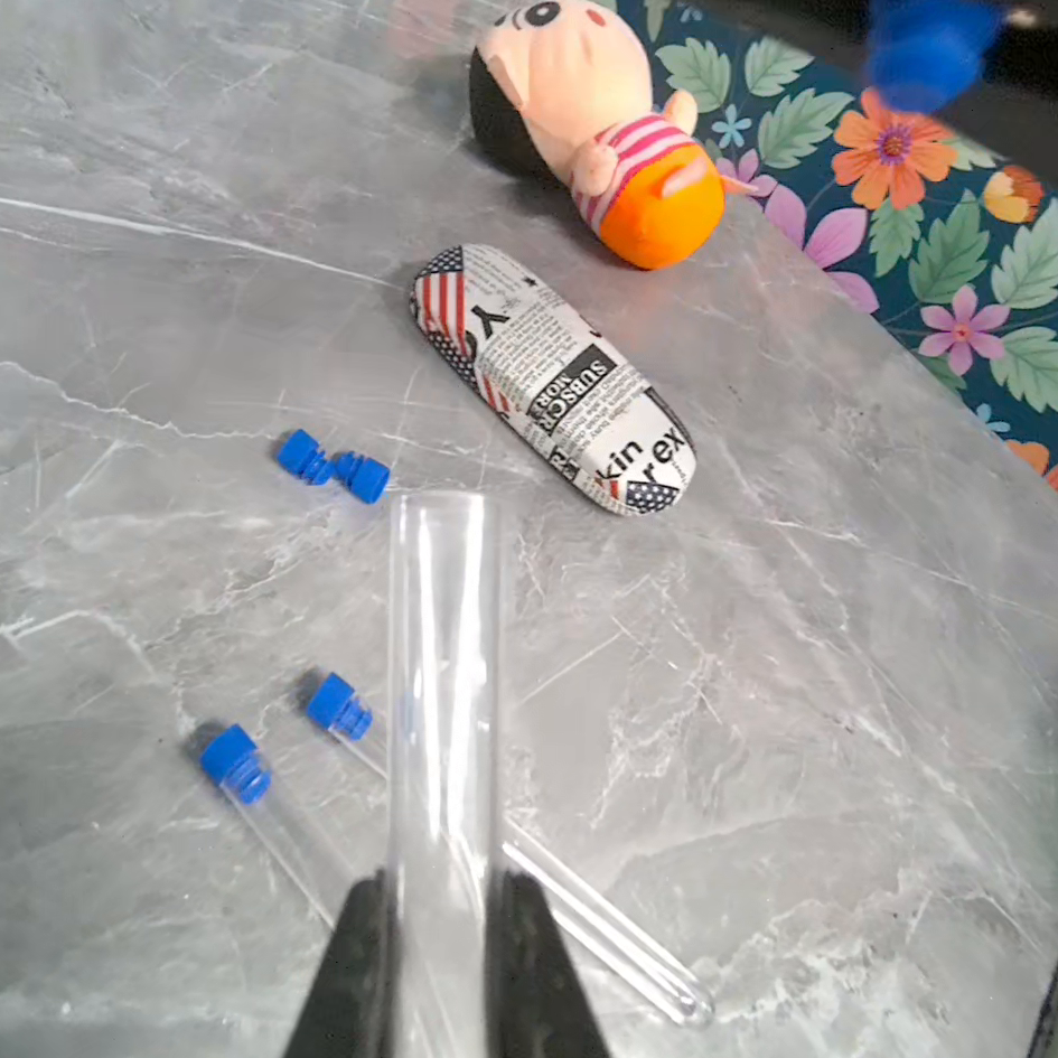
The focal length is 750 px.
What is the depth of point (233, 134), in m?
0.412
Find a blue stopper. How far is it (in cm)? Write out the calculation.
Location: (918, 47)
Edge pixels: (868, 34), (982, 69)
Size in pixels = sqrt((982 - 868)^2 + (69 - 34)^2) = 119 px
Actual size: about 1.4 cm
Distance from the camera = focal length * actual size / size in pixels = 750 * 1.4 / 119 = 8.8 cm
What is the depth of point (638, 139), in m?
0.423
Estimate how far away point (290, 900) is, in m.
0.225
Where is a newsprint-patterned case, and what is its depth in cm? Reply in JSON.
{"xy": [552, 396], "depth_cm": 33.7}
